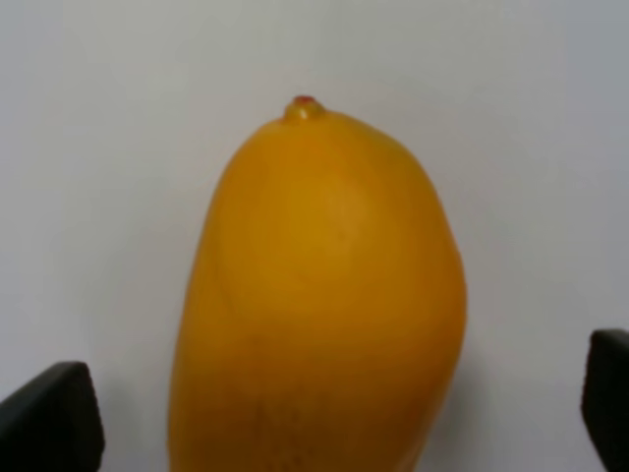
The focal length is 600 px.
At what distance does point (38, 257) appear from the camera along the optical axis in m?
0.188

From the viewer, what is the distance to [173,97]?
0.177 metres

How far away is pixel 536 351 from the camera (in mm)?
193

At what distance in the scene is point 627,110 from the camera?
0.577 ft

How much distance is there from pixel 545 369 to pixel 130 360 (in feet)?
0.440

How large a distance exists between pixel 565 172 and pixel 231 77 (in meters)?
0.103

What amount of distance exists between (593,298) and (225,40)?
0.448 ft

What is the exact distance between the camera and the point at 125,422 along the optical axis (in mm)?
200

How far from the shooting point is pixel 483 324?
19.1cm

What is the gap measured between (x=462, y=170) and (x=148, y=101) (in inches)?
3.76

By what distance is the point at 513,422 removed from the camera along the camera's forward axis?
0.199 metres

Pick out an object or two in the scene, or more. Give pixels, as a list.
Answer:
- mango [314, 295]

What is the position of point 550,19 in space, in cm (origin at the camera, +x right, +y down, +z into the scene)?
(6.8, -6.1, 17.3)

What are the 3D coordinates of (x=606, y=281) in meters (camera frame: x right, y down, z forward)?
(0.090, 0.015, 0.186)

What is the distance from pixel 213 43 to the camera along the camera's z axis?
0.572 feet
